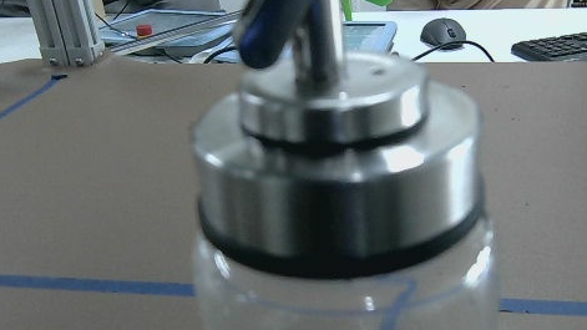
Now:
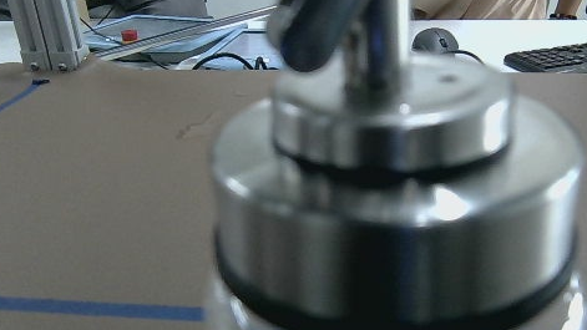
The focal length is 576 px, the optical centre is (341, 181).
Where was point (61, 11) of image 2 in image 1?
[78, 9]
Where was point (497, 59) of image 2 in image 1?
[504, 48]
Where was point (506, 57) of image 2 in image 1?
[514, 47]
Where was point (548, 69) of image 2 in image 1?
[555, 57]
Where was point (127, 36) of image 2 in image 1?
[142, 31]
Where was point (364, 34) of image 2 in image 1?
[307, 38]
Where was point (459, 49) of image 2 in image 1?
[466, 39]
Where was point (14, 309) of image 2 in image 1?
[39, 287]
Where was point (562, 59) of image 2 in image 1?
[569, 47]
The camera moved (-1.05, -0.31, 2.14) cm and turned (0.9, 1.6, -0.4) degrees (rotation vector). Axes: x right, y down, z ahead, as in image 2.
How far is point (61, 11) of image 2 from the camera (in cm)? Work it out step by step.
In image 1: (78, 9)
Lens distortion: small
Corrected for the turn = (78, 9) rotated by (-0.9, -1.6, 0.4) degrees = (61, 15)
Disparity in y = 15 - 11 = 4 px, too small to triangulate
Estimated depth: about 61.1 cm
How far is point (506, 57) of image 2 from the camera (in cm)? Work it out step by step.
In image 1: (514, 47)
Lens distortion: small
Corrected for the turn = (514, 47) rotated by (-0.9, -1.6, 0.4) degrees = (497, 59)
Disparity in x = 497 - 506 = -9 px, too small to triangulate
Estimated depth: about 97.1 cm
